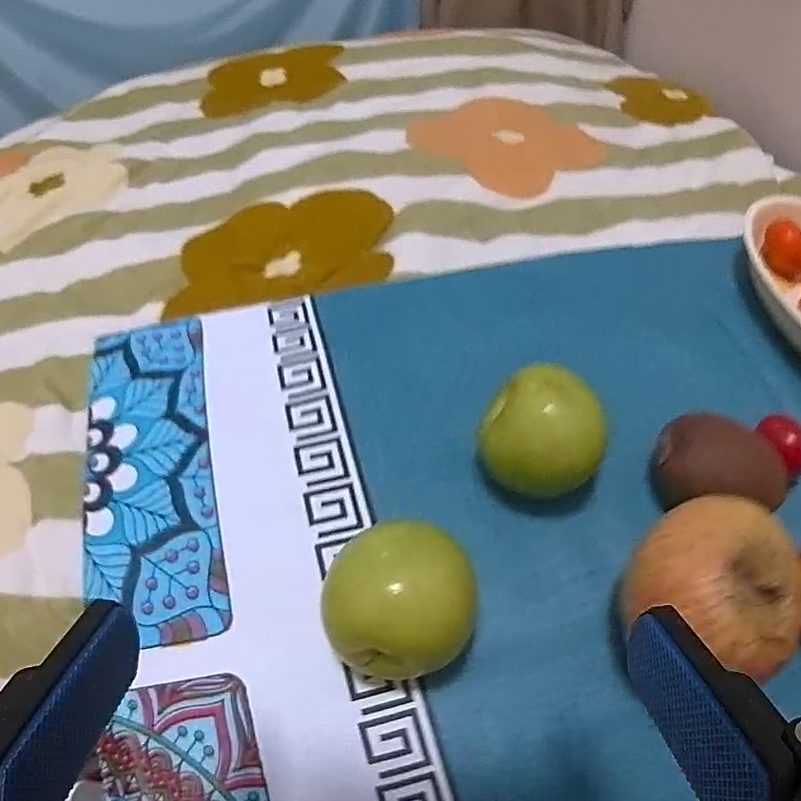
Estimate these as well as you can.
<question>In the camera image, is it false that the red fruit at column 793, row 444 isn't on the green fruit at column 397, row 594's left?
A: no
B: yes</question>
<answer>A</answer>
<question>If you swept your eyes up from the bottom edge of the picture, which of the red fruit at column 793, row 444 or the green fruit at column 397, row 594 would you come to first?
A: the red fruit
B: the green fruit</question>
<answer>B</answer>
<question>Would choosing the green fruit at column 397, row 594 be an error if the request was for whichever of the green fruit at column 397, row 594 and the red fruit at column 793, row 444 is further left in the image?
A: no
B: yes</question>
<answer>A</answer>
